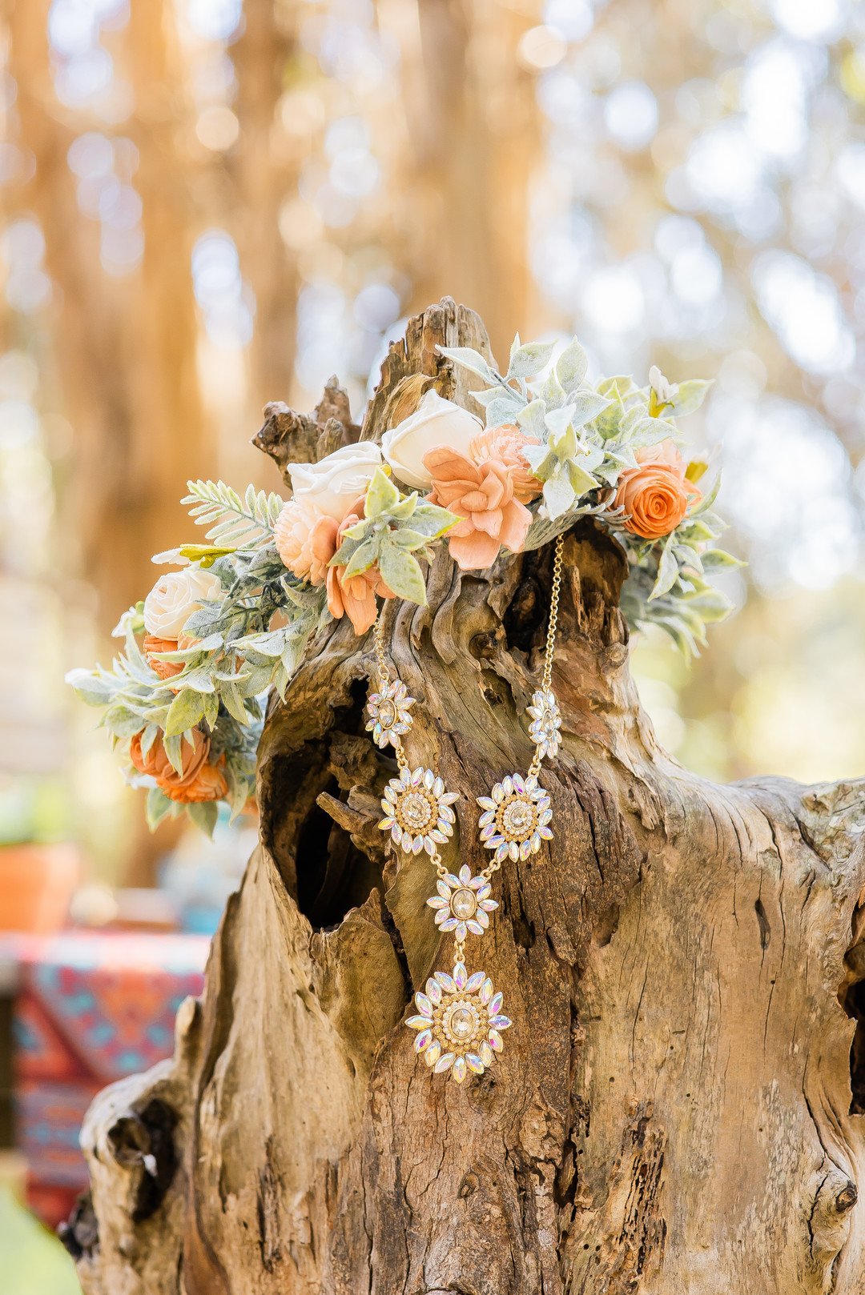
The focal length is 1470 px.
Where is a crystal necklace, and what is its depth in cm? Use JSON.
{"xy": [460, 894], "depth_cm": 56.8}
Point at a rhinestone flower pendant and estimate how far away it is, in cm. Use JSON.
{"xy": [458, 1024], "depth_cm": 56.4}
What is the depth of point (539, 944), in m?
0.59
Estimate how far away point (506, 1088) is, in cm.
58.0
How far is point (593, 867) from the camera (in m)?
0.59
